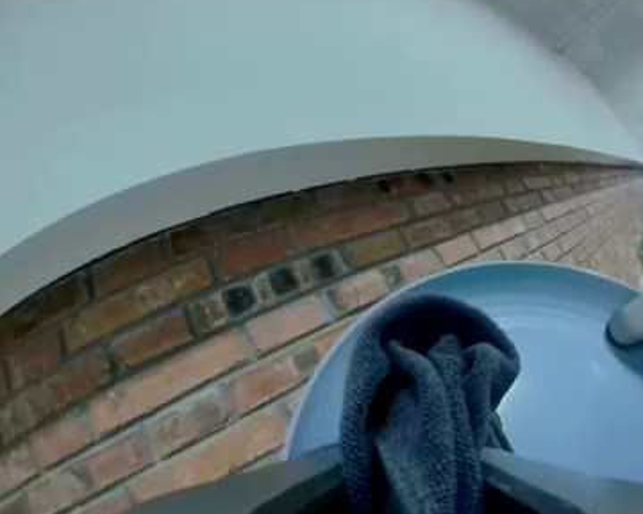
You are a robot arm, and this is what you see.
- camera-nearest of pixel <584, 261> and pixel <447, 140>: pixel <447, 140>
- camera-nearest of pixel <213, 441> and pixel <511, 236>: pixel <213, 441>
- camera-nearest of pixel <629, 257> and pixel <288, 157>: pixel <288, 157>
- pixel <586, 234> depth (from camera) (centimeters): 69
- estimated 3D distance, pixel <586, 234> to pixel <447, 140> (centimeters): 79
